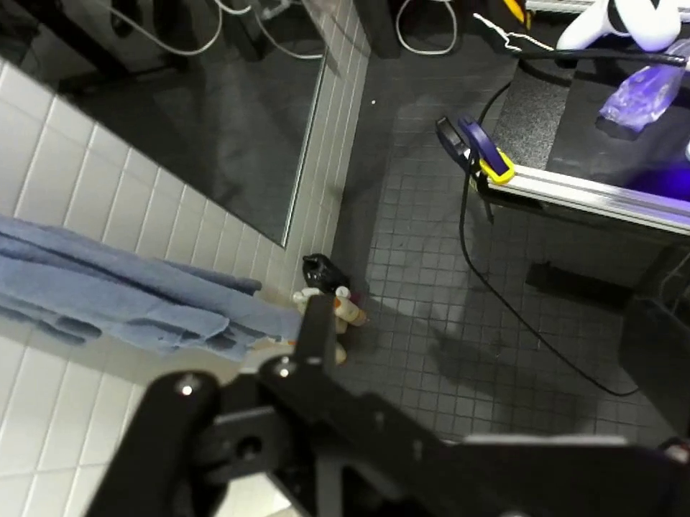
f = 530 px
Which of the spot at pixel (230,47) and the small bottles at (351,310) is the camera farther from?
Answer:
The spot at pixel (230,47)
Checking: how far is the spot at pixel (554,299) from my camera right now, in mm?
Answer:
~1513 mm
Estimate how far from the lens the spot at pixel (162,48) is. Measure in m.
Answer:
~2.333 m
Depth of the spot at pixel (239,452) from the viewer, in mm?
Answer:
~112 mm
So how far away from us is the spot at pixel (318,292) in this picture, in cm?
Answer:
~158.9 cm
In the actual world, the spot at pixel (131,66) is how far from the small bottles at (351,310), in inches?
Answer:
~60.8 in
